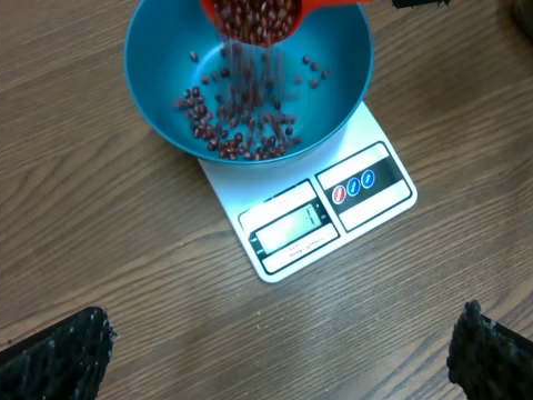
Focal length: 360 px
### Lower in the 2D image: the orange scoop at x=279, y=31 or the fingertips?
The fingertips

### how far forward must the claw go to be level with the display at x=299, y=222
Approximately 19.0 centimeters

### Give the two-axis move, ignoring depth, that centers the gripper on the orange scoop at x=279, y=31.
Left: 0.5 centimeters / up: 6.8 centimeters

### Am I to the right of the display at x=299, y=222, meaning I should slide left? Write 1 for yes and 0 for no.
0

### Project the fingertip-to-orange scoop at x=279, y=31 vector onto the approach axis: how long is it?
Approximately 18.3 centimeters

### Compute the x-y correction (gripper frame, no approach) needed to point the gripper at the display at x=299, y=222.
Right: 1.0 centimeters / down: 7.5 centimeters

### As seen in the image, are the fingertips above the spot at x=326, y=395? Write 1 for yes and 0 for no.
1

